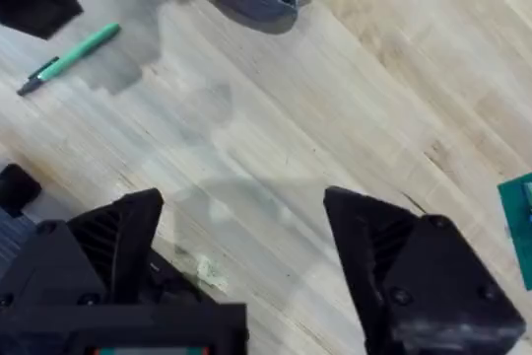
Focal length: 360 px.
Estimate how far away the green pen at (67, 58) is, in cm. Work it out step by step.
Actual size ~ 14.5 cm
Edges: (17, 92), (118, 24)
Size in the image = sqrt((118 - 17)**2 + (92 - 24)**2) = 122 px
Depth = focal length * actual size / size in the image = 360 * 14.5 / 122 = 42.8 cm
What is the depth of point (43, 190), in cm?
44.3
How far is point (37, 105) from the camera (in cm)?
43.7
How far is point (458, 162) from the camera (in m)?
0.49
